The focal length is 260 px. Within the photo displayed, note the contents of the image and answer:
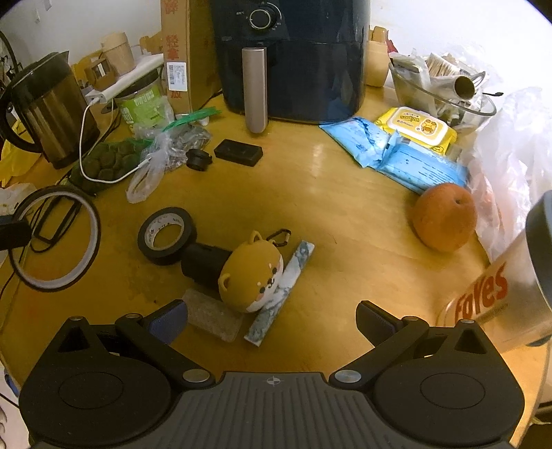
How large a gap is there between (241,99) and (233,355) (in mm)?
396

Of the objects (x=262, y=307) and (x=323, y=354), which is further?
(x=262, y=307)

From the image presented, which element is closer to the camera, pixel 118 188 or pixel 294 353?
pixel 294 353

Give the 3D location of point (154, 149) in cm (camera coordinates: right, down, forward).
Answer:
(-19.2, -14.6, 37.0)

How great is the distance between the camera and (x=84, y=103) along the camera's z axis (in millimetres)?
411

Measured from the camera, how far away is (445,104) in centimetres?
29.9

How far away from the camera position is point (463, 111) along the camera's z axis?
1.004 ft

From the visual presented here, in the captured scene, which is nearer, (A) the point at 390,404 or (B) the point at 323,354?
(A) the point at 390,404

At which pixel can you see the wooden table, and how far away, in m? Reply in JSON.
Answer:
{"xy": [345, 214], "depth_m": 0.302}

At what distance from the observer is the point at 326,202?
314mm

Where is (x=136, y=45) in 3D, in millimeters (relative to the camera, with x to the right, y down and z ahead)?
(-503, -713, 648)

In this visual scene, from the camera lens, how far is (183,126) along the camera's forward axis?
1.280 ft

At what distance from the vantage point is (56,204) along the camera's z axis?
0.37 meters

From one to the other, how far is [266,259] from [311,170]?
178mm

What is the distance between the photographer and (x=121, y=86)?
0.32m

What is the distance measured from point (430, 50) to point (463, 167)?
36.2 centimetres

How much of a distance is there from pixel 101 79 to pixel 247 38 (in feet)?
0.79

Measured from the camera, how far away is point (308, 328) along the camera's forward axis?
0.23m
